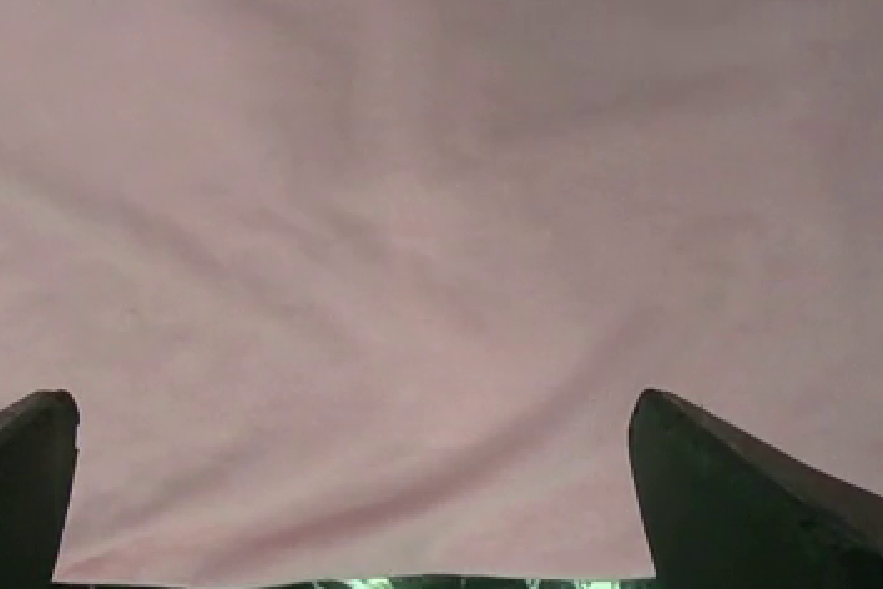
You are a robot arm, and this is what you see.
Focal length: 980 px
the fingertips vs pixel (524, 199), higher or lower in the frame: lower
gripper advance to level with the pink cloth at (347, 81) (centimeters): 10
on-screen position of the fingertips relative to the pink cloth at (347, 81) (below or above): below
